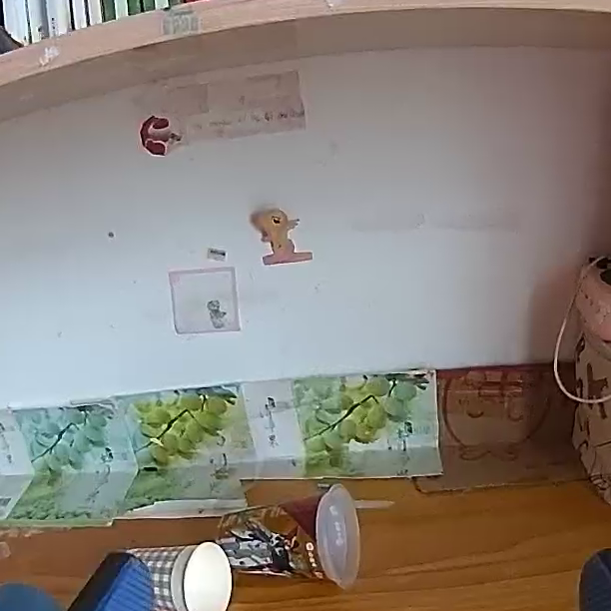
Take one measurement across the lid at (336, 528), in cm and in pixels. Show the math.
Real size ~ 8.7 cm
Edge pixels: (334, 484), (340, 586)
Size in pixels = sqrt((340 - 334)**2 + (586 - 484)**2) = 102 px
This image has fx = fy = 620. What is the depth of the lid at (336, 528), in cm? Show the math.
Depth = focal length * real size / size in pixels = 620 * 8.7 / 102 = 52.9 cm
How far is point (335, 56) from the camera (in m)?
0.513
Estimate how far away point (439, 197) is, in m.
0.579
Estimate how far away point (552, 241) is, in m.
0.599
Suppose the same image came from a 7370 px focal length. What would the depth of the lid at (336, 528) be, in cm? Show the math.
Depth = focal length * real size / size in pixels = 7370 * 8.7 / 102 = 628.6 cm
